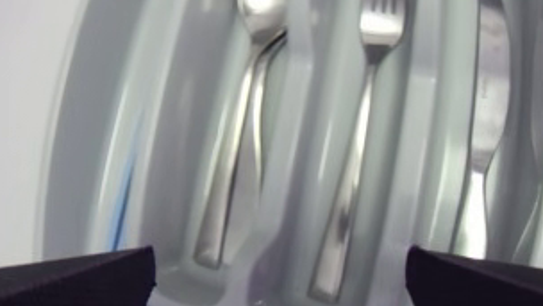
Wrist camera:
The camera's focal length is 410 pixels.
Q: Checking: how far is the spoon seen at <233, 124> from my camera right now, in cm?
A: Around 23.9 centimeters.
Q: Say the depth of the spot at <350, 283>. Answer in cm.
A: Its depth is about 20.3 centimeters.
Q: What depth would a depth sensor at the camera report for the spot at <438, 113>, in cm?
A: Maybe 19.5 centimeters.
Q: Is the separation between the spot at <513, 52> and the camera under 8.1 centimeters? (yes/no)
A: No.
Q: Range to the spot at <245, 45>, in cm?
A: It's about 24.8 centimeters away.
